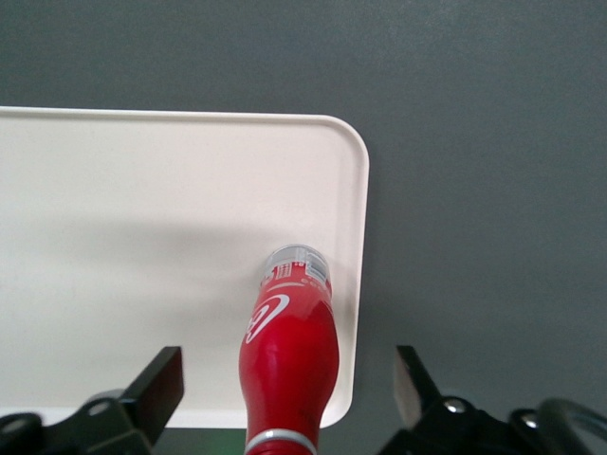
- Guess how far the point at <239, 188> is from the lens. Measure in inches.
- 10.5 inches
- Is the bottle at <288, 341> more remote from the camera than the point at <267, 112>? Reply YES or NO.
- NO
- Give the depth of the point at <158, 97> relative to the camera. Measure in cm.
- 24.8 centimeters
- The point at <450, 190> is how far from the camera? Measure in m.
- 0.271 meters
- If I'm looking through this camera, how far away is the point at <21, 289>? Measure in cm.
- 28.2 centimeters
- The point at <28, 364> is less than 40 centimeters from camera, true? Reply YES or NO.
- YES
